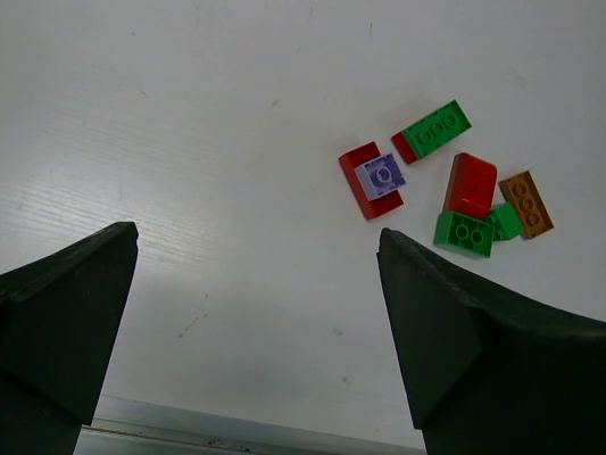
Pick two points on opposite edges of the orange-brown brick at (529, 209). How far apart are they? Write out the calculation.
Actual size ≈ 6.4 cm
Opposite edges: (513, 176), (541, 233)
Size in the image = √((541 - 513)² + (233 - 176)²) = 64 px
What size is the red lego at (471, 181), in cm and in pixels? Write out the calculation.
Actual size ≈ 5.5 cm
Opposite edges: (465, 214), (477, 158)
Size in the image = √((477 - 465)² + (214 - 158)²) = 57 px
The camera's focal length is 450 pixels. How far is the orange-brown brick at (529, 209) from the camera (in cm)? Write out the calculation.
Distance from the camera = focal length · actual size / size in the image = 450 · 6.4 / 64 = 45.0 cm
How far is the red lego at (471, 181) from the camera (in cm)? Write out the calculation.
Distance from the camera = focal length · actual size / size in the image = 450 · 5.5 / 57 = 43.4 cm
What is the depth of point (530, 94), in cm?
48.2
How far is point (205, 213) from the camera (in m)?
0.381
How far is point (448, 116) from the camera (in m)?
0.421
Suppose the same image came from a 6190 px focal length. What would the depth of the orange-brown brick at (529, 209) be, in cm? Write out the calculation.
Distance from the camera = focal length · actual size / size in the image = 6190 · 6.4 / 64 = 619.0 cm
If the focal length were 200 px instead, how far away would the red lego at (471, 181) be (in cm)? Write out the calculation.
Distance from the camera = focal length · actual size / size in the image = 200 · 5.5 / 57 = 19.3 cm
